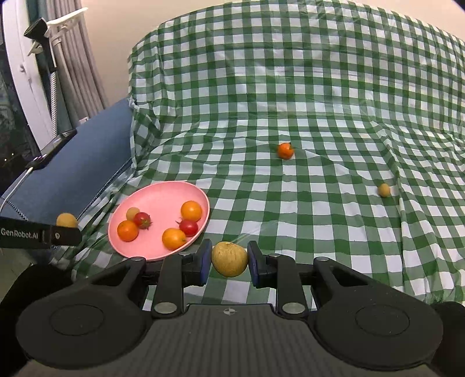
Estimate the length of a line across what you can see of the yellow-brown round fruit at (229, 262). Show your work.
True size ≈ 2.0 cm
Edge pixels: (229, 242), (229, 277)
Size in the image = 277 - 242 = 35 px
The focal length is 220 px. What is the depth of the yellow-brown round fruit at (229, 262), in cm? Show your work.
Distance = focal length × true size / size in the image = 220 × 2.0 / 35 = 12.6 cm
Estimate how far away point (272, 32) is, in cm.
51.7
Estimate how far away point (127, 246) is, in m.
0.344
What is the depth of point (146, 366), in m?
0.034
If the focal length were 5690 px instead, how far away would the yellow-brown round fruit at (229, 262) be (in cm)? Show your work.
Distance = focal length × true size / size in the image = 5690 × 2.0 / 35 = 325.1 cm
